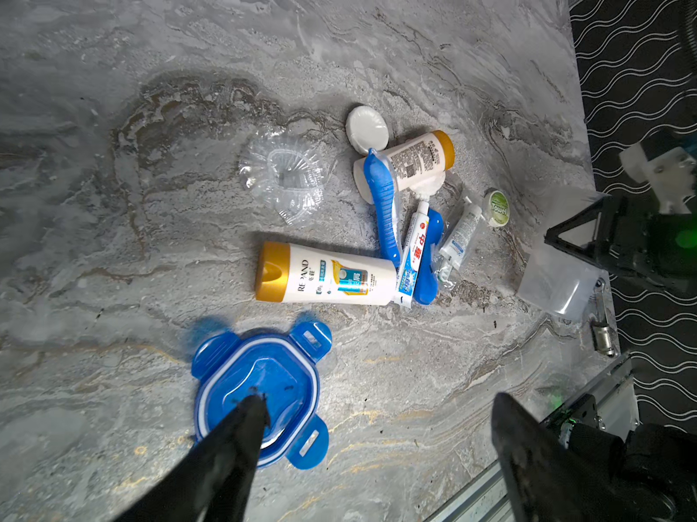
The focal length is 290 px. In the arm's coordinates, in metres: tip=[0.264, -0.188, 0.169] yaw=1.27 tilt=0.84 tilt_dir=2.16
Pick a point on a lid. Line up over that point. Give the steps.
Lid: at (238, 362)
Going straight down, the gripper lands at: (264, 345)
Error right in the picture ≈ -0.017 m
Error up in the picture ≈ -0.009 m
Picture right, in the arm's axes = (cos(yaw), sin(yaw)) = (cos(1.27), sin(1.27)) = (0.296, 0.955)
Picture up, in the arm's axes = (-sin(yaw), cos(yaw)) = (-0.955, 0.296)
Move = error right * picture right + error up * picture up = -0.017 * (0.296, 0.955) + (-0.009) * (-0.955, 0.296) = (0.004, -0.019) m
New position = tip + move = (0.264, -0.188) + (0.004, -0.019) = (0.268, -0.207) m
Length of the move = sqrt(0.004^2 + (-0.019)^2) = 0.019 m
Lined up already (within 0.02 m)? 0.019 < 0.02, so yes
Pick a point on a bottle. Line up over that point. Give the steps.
Bottle: at (329, 272)
Going straight down, the gripper lands at: (264, 345)
Error right in the picture ≈ 0.045 m
Error up in the picture ≈ 0.052 m
Picture right, in the arm's axes = (cos(yaw), sin(yaw)) = (cos(1.27), sin(1.27)) = (0.296, 0.955)
Picture up, in the arm's axes = (-sin(yaw), cos(yaw)) = (-0.955, 0.296)
Move = error right * picture right + error up * picture up = 0.045 * (0.296, 0.955) + 0.052 * (-0.955, 0.296) = (-0.036, 0.058) m
New position = tip + move = (0.264, -0.188) + (-0.036, 0.058) = (0.228, -0.130) m
Length of the move = sqrt((-0.036)^2 + 0.058^2) = 0.068 m
Lined up already (within 0.02 m)? 0.068 >= 0.02, so no
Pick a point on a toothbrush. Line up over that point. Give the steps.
Toothbrush: at (386, 203)
Going straight down, the gripper lands at: (264, 345)
Error right in the picture ≈ 0.094 m
Error up in the picture ≈ 0.111 m
Picture right, in the arm's axes = (cos(yaw), sin(yaw)) = (cos(1.27), sin(1.27)) = (0.296, 0.955)
Picture up, in the arm's axes = (-sin(yaw), cos(yaw)) = (-0.955, 0.296)
Move = error right * picture right + error up * picture up = 0.094 * (0.296, 0.955) + 0.111 * (-0.955, 0.296) = (-0.078, 0.123) m
New position = tip + move = (0.264, -0.188) + (-0.078, 0.123) = (0.186, -0.065) m
Length of the move = sqrt((-0.078)^2 + 0.123^2) = 0.146 m
Lined up already (within 0.02 m)? 0.146 >= 0.02, so no
